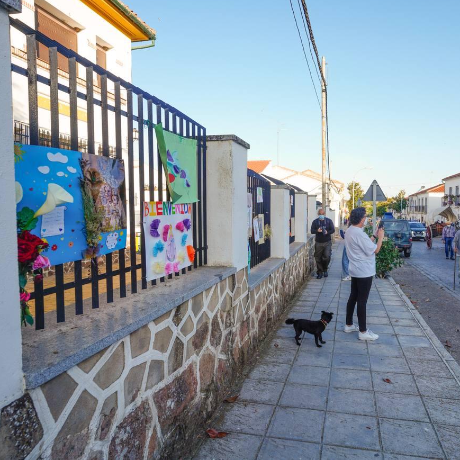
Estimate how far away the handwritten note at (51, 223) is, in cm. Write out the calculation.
Opposite edges: (56, 206), (56, 235)
Real size ~ 14.8 cm
Size in the image = 235 - 206 = 29 px
Focal length ~ 380 px
Depth = focal length * real size / size in the image = 380 * 14.8 / 29 = 193.9 cm
